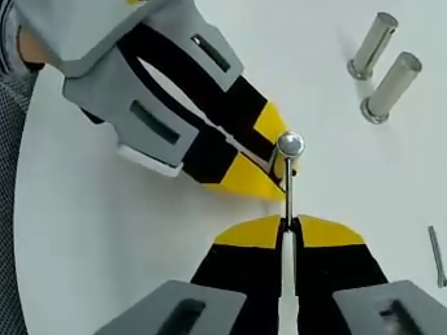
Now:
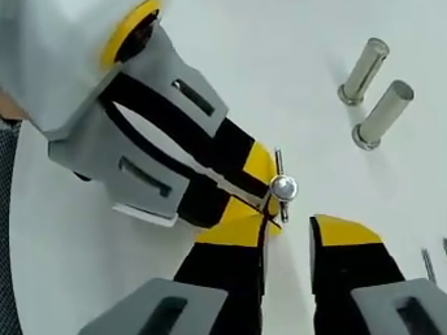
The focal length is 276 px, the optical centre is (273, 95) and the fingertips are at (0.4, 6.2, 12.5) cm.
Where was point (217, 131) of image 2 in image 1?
[231, 87]
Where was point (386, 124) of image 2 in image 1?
[394, 96]
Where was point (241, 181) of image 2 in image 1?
[249, 141]
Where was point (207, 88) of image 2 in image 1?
[224, 46]
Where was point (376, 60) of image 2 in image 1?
[384, 34]
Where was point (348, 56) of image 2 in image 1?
[357, 32]
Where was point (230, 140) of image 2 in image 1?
[243, 97]
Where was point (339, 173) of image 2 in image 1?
[347, 144]
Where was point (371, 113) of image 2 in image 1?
[379, 85]
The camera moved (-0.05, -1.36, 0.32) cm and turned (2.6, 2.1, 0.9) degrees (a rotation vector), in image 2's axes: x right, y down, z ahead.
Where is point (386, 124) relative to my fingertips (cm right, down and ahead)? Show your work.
In image 1: (394, 96)
Lens distortion: too large to triangulate
Depth ≈ 19.5 cm
Right of the camera ≈ 8.5 cm
Down from the camera ≈ 2.2 cm
Offset = (right, down, depth) - fingertips = (8.5, 2.2, 19.5) - (0.4, 6.2, 12.5) = (8.1, -4.0, 7.0) cm
Is that point where the fingertips would close? no
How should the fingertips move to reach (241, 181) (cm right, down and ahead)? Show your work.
In image 1: (249, 141)
Lens distortion: too large to triangulate
Depth ≈ 14.5 cm
Right of the camera ≈ -1.8 cm
Down from the camera ≈ 4.7 cm
Offset = (right, down, depth) - fingertips = (-1.8, 4.7, 14.5) - (0.4, 6.2, 12.5) = (-2.2, -1.5, 2.0) cm
Is that point where the fingertips would close? no
